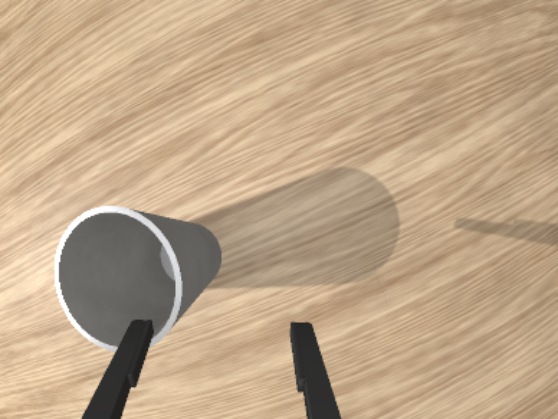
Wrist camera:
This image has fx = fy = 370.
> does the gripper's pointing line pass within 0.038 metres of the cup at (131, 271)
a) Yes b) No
b
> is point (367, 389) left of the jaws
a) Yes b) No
b
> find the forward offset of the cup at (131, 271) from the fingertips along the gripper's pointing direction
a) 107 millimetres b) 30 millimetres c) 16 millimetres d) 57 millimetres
a
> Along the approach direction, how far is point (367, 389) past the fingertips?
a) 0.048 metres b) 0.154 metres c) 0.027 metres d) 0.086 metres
d
